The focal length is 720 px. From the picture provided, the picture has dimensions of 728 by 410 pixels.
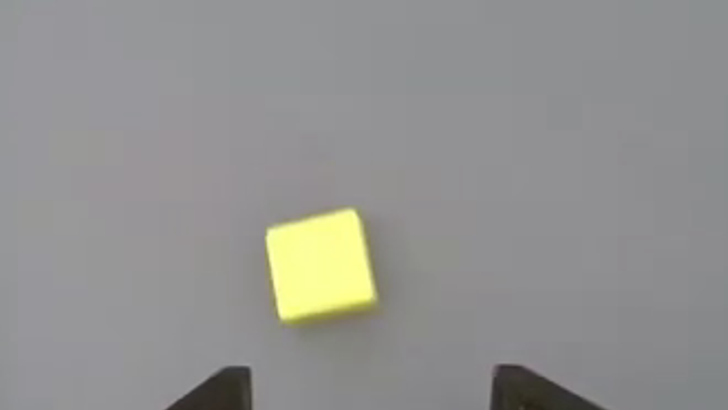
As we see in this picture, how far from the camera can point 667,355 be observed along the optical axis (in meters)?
0.223

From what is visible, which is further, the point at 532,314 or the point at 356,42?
the point at 356,42

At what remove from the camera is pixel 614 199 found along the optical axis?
24.0cm

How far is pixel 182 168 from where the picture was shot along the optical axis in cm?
26.2

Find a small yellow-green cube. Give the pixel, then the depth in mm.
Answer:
(323, 263), 229 mm

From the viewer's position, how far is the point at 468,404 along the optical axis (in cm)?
22.6

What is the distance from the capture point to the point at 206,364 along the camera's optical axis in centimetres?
23.9

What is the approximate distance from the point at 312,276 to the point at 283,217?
32 millimetres

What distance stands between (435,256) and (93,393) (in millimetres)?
129

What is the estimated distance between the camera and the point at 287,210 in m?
0.252

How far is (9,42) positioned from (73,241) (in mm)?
91

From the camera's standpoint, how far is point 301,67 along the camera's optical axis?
267 mm

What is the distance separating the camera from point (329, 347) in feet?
0.774

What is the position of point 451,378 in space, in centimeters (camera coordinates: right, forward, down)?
(2.8, 22.9, 5.6)

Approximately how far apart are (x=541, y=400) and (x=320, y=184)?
169 mm

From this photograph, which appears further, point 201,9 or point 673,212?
point 201,9

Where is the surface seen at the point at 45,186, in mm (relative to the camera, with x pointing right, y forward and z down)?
(-122, 267, -7)
